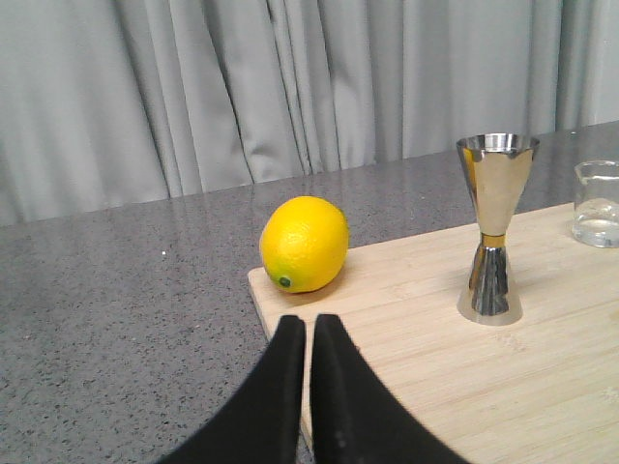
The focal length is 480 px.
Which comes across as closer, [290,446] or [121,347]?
[290,446]

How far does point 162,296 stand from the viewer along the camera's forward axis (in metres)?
0.418

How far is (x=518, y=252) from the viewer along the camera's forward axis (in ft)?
1.309

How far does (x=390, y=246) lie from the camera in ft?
1.409

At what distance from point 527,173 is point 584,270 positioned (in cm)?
13.8

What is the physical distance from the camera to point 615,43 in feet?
2.784

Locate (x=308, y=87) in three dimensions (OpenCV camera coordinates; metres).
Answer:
(-0.003, -0.181, 0.689)

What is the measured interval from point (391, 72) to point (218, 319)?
51.8cm

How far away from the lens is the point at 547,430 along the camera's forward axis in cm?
22.6

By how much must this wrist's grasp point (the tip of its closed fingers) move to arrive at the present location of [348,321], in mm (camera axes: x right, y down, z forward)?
(27, 41, 206)

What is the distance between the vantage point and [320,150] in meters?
0.742

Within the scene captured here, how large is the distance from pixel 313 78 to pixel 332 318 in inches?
24.58

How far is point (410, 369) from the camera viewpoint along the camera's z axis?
27.4 cm

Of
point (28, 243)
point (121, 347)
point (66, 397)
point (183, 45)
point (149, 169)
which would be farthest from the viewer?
point (149, 169)

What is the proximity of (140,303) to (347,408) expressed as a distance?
0.369 m

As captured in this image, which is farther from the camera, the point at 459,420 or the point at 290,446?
the point at 459,420

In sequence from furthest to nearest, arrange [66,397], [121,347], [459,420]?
[121,347], [66,397], [459,420]

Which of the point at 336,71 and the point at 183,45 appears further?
the point at 336,71

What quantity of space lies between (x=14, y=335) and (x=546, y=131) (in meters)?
0.857

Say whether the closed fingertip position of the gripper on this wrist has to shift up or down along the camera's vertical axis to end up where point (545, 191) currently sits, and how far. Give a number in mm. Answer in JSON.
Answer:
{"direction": "up", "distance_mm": 58}

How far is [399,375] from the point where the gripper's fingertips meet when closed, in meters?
0.171

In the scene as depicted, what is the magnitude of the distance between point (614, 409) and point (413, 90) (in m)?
0.589

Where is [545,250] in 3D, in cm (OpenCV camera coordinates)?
(19.5, 3.2, 39.8)

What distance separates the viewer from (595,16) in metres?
0.837

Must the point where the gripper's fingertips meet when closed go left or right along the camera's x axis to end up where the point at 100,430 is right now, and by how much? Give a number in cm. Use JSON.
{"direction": "left", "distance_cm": 12.0}

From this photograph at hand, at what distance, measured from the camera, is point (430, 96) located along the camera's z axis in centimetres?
77.1

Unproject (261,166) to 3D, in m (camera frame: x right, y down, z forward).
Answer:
(-0.073, -0.069, 0.721)
